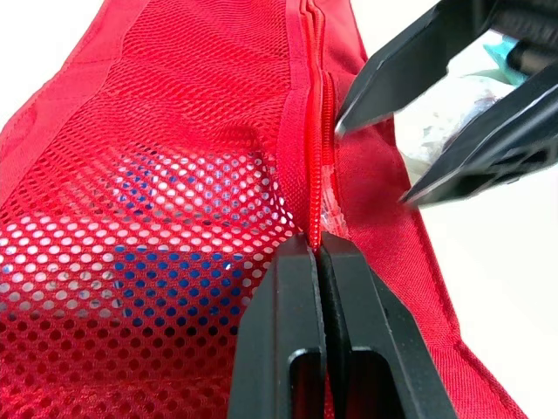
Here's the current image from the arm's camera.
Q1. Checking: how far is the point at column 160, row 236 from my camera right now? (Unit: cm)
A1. Roughly 10.5 centimeters

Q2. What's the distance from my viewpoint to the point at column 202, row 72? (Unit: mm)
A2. Roughly 154 millimeters

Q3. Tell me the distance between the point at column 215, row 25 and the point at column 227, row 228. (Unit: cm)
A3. Roughly 12.4 centimeters

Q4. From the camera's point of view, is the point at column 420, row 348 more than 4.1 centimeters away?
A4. Yes

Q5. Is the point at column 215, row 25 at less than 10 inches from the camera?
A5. Yes

